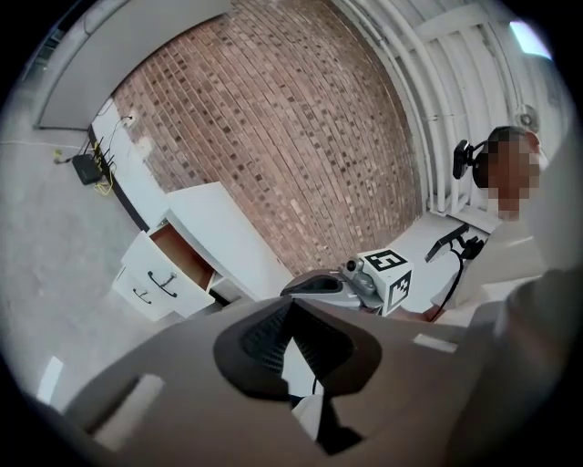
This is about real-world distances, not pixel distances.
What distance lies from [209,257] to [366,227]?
1.350 metres

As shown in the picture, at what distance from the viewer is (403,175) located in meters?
1.163

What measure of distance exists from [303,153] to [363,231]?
926 mm

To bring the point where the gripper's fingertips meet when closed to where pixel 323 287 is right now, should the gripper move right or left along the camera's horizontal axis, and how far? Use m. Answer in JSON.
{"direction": "right", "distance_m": 0.046}

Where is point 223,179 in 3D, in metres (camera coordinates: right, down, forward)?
(-0.465, -0.354, 0.850)

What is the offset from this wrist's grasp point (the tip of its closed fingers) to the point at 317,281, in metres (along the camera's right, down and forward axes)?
(0.034, 0.028, 0.104)

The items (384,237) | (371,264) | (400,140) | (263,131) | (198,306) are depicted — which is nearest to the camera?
(371,264)

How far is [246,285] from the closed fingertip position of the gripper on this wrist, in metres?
0.447

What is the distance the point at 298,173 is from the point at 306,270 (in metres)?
0.889

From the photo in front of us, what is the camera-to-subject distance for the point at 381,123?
2.992 feet

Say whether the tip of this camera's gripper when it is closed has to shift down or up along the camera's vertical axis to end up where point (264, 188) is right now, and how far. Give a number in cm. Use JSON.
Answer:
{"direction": "up", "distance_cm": 35.6}

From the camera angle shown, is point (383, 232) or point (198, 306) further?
point (383, 232)

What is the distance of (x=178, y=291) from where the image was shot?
1.134 feet

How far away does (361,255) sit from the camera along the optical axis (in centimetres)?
22.9

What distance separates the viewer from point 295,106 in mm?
758

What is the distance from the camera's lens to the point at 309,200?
1.048 m

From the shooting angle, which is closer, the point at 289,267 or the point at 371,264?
the point at 371,264

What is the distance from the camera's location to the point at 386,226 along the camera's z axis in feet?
4.450

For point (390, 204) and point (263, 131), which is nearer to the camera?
point (263, 131)

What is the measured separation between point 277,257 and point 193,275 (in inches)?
28.47

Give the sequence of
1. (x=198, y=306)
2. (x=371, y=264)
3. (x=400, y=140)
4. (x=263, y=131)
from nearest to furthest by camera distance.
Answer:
1. (x=371, y=264)
2. (x=198, y=306)
3. (x=263, y=131)
4. (x=400, y=140)

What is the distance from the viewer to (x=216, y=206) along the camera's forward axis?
61.3 cm

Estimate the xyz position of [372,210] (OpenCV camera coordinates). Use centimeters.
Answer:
(78.2, -20.3, 122.4)

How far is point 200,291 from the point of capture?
0.369 metres

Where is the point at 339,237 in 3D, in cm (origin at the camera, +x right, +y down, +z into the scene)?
(44.6, 6.1, 125.3)

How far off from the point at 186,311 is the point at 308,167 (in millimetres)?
1073

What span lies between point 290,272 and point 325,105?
56.11 inches
